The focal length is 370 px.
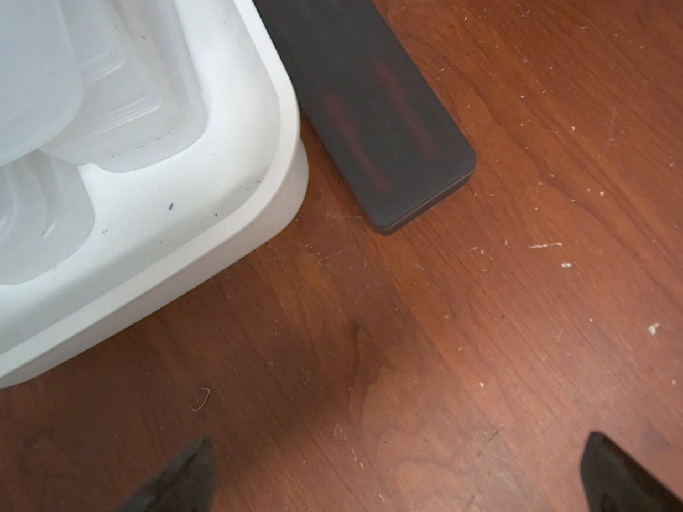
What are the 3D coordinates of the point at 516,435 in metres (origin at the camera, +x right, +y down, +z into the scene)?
(0.096, 0.092, 0.195)

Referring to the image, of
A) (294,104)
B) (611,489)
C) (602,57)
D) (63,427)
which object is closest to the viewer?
(611,489)

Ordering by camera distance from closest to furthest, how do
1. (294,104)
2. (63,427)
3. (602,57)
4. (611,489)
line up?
(611,489) < (294,104) < (602,57) < (63,427)

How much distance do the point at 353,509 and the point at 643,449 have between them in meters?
0.159

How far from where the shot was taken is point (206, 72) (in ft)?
0.854

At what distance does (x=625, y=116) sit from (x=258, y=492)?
0.298 meters

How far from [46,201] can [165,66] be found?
3.95 inches

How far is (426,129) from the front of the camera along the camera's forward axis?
0.202 metres

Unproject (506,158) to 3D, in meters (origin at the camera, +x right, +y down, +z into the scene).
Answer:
(0.101, -0.055, 0.211)

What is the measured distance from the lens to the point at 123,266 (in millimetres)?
252

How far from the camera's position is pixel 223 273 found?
0.804ft

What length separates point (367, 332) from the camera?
0.720 feet

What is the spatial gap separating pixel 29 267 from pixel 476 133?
0.275 m

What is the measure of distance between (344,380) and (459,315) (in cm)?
7.4

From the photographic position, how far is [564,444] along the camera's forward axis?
188mm

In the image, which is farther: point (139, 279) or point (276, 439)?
point (276, 439)

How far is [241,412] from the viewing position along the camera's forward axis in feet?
0.759

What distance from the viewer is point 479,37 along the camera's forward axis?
22.3 cm

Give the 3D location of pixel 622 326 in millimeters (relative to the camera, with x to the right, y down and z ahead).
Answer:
(158, 38, 188)

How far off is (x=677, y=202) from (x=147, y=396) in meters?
0.331

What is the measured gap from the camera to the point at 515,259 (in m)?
0.204

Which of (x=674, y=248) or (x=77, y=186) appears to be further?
(x=77, y=186)
